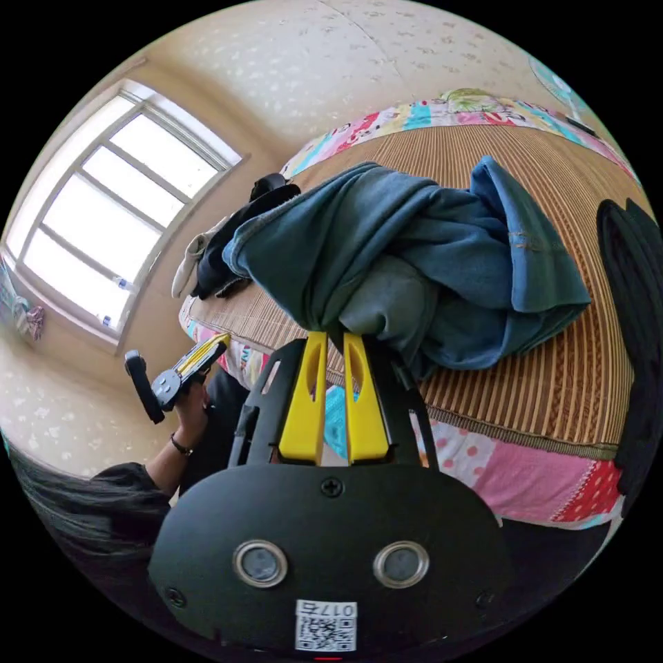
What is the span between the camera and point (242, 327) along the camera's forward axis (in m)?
0.40

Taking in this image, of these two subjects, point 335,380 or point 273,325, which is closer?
point 335,380

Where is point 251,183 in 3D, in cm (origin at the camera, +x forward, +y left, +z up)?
(137.4, 77.0, 145.8)

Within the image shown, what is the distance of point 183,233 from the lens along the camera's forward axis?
113.1 cm

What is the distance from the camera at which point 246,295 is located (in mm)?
464

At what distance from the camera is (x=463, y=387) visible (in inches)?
5.99

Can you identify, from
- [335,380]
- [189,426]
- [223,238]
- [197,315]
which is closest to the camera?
[335,380]

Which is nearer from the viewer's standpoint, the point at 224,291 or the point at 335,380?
the point at 335,380

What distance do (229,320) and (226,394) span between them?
189 millimetres

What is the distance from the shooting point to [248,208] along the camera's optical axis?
1.520 feet

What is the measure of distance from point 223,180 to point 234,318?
1699mm

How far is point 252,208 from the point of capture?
46.8 centimetres

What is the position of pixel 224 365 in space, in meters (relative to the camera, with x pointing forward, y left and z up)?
(0.421, 0.260, -0.064)

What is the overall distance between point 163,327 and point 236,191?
4.387ft

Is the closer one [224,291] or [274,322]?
[274,322]

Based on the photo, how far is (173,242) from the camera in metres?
1.10

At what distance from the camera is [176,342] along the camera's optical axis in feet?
4.35

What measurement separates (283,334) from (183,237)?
5.261ft

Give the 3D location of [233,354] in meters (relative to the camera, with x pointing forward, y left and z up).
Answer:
(0.386, 0.216, -0.034)

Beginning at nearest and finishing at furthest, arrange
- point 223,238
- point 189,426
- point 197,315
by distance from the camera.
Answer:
point 189,426
point 223,238
point 197,315

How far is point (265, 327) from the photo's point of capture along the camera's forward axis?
351 millimetres

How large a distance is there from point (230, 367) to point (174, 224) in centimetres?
172.3

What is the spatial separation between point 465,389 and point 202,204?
196.2 cm
